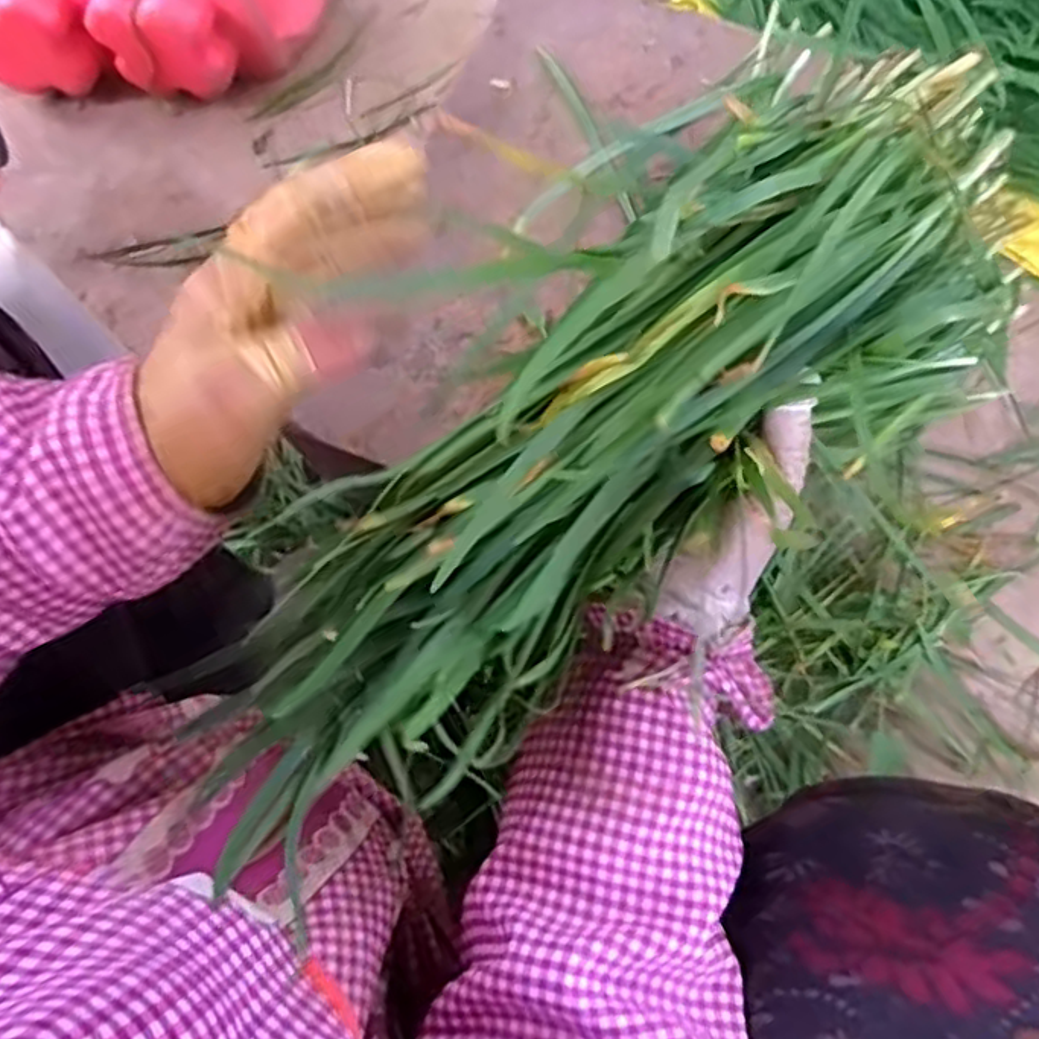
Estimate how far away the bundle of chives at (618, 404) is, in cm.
34.4
